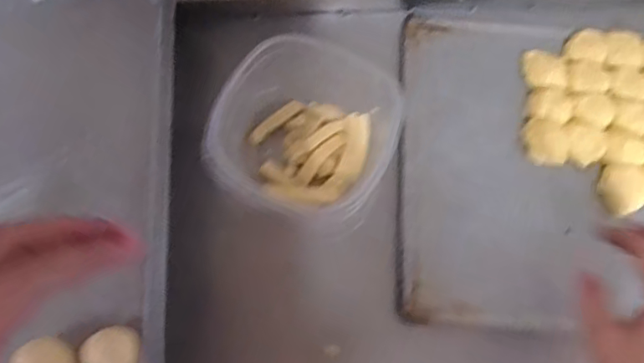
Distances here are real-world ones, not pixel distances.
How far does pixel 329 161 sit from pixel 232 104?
11.0cm

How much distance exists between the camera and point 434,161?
1.760 feet

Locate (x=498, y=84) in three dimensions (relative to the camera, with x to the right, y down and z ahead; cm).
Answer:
(19.0, -10.5, 57.1)

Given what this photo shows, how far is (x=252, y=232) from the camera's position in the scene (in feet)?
1.66

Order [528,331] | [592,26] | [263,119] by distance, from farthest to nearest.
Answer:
[592,26], [263,119], [528,331]

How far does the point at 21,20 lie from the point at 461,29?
0.44 m

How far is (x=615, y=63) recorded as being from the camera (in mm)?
563

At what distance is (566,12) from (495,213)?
257 millimetres

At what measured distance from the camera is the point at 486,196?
0.53 m

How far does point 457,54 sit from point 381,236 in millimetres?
222

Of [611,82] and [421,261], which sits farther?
[611,82]

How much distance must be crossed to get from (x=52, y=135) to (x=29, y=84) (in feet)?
0.18

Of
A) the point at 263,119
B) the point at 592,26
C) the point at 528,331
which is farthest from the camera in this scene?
the point at 592,26

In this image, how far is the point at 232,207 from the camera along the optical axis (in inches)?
19.90

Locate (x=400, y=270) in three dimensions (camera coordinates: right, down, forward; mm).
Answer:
(74, 84, 501)

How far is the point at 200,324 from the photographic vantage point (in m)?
0.49

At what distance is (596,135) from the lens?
1.755 ft

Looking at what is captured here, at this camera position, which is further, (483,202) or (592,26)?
(592,26)

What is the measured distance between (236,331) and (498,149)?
1.041 ft

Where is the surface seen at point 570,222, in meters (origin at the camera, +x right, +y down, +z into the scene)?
(0.243, 0.040, 0.519)

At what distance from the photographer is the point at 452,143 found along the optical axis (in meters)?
0.55

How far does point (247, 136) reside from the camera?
52.4 centimetres
